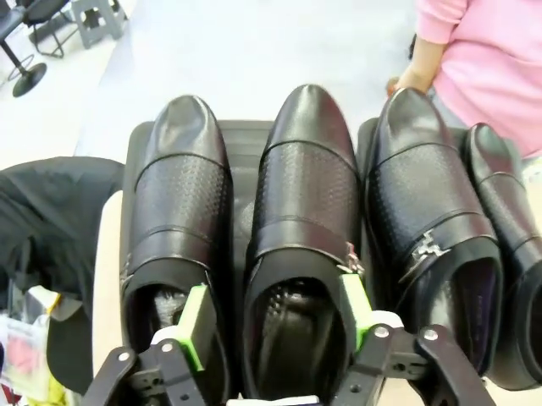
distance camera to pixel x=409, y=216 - 0.216 m
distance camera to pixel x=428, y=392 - 0.088 m
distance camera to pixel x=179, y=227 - 0.186 m
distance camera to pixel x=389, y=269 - 0.235 m
